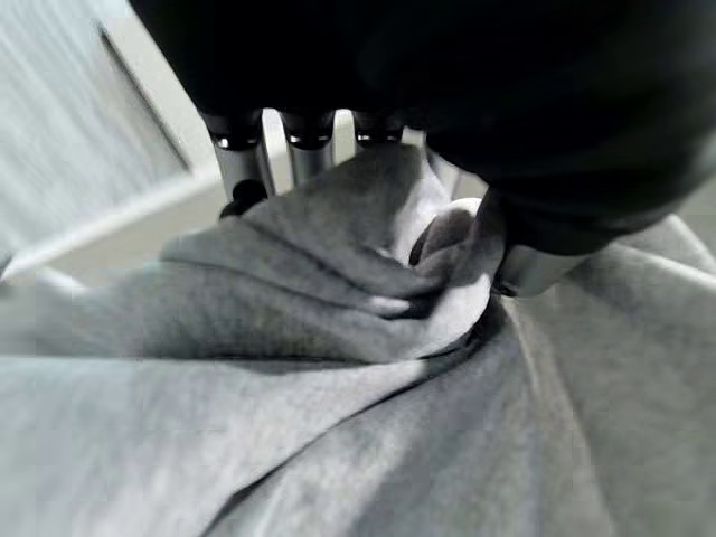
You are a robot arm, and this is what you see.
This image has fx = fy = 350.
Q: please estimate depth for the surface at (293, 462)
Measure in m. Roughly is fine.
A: About 0.07 meters.
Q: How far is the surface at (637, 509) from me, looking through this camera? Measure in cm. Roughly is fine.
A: About 7 centimeters.
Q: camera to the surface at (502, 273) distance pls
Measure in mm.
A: About 89 millimeters.
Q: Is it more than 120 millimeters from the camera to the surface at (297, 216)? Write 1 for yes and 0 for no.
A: 0
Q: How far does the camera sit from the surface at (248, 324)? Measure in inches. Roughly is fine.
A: About 3 inches.
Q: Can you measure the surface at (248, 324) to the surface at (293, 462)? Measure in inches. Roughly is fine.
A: About 1 inch.
